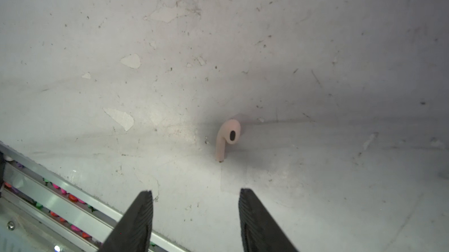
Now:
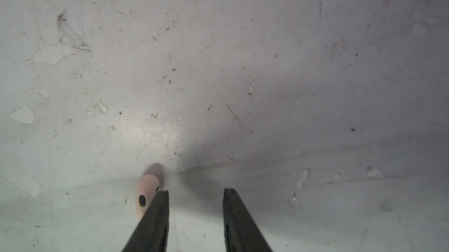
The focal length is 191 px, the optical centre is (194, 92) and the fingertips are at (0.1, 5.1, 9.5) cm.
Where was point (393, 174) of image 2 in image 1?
out of view
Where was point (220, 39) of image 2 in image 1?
[315, 15]
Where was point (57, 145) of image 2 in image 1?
[155, 88]
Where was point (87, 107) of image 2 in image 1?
[188, 59]
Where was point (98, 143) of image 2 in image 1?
[191, 90]
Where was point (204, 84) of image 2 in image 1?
[294, 51]
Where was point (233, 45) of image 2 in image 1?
[325, 21]
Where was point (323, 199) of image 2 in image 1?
[386, 161]
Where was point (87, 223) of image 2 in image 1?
[167, 157]
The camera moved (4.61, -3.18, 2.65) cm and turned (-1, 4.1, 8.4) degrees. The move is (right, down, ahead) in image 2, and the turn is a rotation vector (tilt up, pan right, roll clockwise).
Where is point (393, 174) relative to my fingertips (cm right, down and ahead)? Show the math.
Same point in image 1: out of view, so can't triangulate
Estimated depth ≈ 9.3 cm
Right of the camera ≈ 9.7 cm
Down from the camera ≈ 3.8 cm
Offset = (right, down, depth) - fingertips = (9.7, 3.8, 9.3) - (0.1, 5.1, 9.5) = (9.6, -1.3, -0.2) cm
Would closing now pinch that exact spot? no
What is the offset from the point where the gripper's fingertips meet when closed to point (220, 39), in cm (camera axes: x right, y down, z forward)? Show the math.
Same point in image 1: (315, 15)
Lens distortion: small
Corrected for the turn = (315, 15) rotated by (1, -4.1, -8.4) degrees = (285, -1)
Parallax in x = 285 - 220 = 65 px
Pixels from centre = 285 - 194 = 91 px
Depth = (focal length × move right - pixels from centre × move ahead) / parallax = (191 × 4.61 - 91 × 2.65) / 65 = (880.51 - 241.15) / 65 = 639.36 / 65 = 9.8 cm
Right of the camera ≈ 1.4 cm
Down from the camera ≈ -2.5 cm
Offset = (right, down, depth) - fingertips = (1.4, -2.5, 9.8) - (0.1, 5.1, 9.5) = (1.3, -7.6, 0.3) cm
Would closing now pinch that exact spot? no
